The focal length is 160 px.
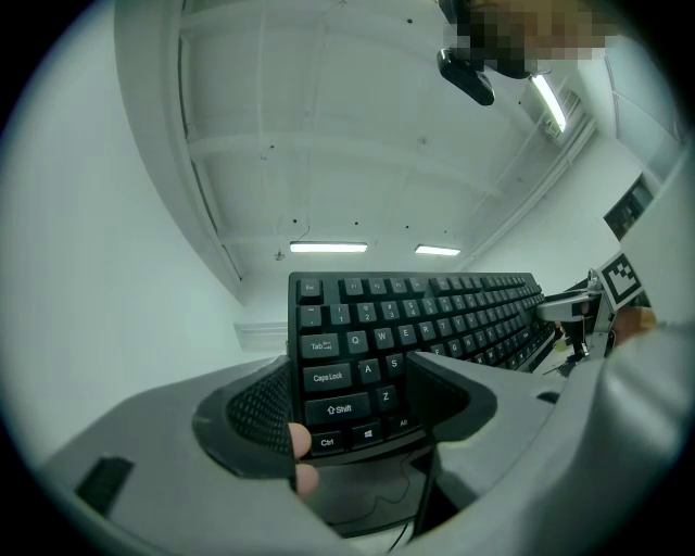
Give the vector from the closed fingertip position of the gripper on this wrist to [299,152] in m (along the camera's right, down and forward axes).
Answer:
(-0.630, -1.611, 1.621)

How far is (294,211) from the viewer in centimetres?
245.8

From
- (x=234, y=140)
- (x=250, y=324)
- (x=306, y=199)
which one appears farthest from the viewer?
(x=250, y=324)

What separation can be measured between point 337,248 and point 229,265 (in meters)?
2.168

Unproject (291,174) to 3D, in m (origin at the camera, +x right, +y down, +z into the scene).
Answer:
(-0.777, -1.391, 1.959)

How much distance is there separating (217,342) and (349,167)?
10.159ft

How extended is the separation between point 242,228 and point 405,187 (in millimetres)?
2813

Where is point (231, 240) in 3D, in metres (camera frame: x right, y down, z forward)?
(-1.995, -0.614, 2.431)

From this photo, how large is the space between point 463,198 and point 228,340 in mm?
4947

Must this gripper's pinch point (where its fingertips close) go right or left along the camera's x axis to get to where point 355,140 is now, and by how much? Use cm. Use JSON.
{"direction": "right", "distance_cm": 7.6}

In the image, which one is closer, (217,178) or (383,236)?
(217,178)

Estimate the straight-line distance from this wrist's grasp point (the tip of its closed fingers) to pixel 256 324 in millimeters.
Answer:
3369

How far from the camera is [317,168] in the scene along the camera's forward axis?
77.59 inches

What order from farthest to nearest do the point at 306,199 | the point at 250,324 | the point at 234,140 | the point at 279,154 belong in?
the point at 250,324
the point at 306,199
the point at 279,154
the point at 234,140

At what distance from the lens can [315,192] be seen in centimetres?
227.0

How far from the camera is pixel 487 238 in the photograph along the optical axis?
9.864ft

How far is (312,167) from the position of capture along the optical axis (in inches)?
76.46

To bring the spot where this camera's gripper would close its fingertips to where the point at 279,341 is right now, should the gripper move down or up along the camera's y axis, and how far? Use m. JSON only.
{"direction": "down", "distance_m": 1.275}

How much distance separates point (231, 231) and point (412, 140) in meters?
3.128

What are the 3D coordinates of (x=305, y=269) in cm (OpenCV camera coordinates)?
(-96.9, -14.8, 362.7)

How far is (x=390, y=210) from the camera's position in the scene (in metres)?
2.754

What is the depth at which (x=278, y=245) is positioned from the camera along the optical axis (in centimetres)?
289.2

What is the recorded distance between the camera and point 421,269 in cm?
429.0

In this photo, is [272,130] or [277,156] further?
[277,156]

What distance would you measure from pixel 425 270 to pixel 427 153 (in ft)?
10.204

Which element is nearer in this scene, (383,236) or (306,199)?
(306,199)

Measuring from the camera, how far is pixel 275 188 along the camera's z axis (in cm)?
207.8
